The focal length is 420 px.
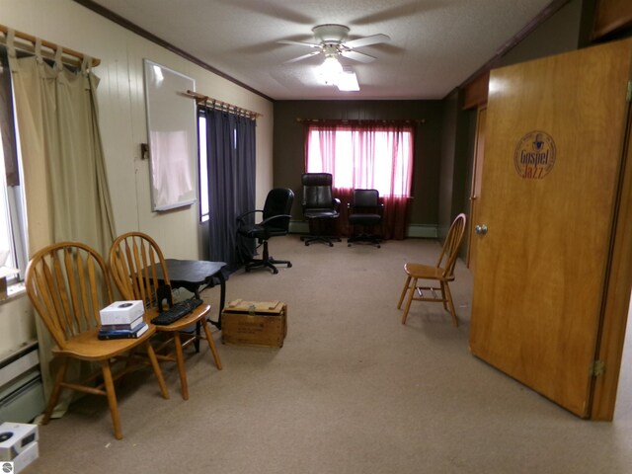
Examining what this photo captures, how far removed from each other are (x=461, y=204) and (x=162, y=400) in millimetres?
4586

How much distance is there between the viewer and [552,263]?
2287 millimetres

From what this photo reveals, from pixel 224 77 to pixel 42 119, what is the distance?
2.99 metres

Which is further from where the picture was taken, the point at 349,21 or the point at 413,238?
the point at 413,238

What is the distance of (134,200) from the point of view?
3.15m

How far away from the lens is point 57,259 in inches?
83.9

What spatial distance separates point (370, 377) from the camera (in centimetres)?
261

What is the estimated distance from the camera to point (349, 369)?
8.86 ft

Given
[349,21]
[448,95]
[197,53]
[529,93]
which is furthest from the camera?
[448,95]

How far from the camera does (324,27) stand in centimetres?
303

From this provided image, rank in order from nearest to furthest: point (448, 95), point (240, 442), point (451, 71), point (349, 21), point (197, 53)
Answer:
point (240, 442)
point (349, 21)
point (197, 53)
point (451, 71)
point (448, 95)

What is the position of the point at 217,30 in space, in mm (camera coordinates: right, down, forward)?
(-737, -1551, 3168)

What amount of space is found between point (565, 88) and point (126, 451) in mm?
2756

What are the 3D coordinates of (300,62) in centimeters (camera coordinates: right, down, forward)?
(-15, -173, 420)

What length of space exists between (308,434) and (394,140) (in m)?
5.61

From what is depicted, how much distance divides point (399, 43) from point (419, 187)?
3832mm

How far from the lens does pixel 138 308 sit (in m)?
2.21

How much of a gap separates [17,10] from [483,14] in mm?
2697

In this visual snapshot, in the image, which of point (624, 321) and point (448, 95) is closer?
point (624, 321)

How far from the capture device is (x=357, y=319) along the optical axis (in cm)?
353

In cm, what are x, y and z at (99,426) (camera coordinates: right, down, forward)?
(-108, 94, 211)

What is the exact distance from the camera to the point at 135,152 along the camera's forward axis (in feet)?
10.3

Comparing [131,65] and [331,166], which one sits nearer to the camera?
[131,65]
